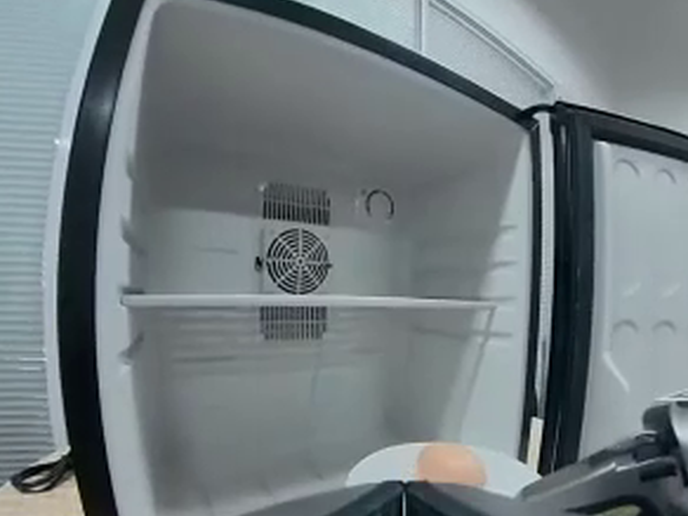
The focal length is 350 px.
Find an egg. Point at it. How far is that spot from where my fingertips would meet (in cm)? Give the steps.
Where the fingertips would meet: at (415, 475), depth ~ 11.0 cm
Egg: at (441, 462), depth ~ 24.5 cm
Forward = object depth - fingertip depth = 24.5 - 11.0 = 13.5 cm
Right of the fingertips ~ 2.8 cm
Down from the fingertips ~ 5.6 cm
Total distance = sqrt(forward**2 + right**2 + down**2) = sqrt(13.5**2 + 2.8**2 + 5.6**2) = 14.9 cm
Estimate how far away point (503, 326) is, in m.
0.395
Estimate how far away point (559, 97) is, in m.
1.924
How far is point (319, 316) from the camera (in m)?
0.465
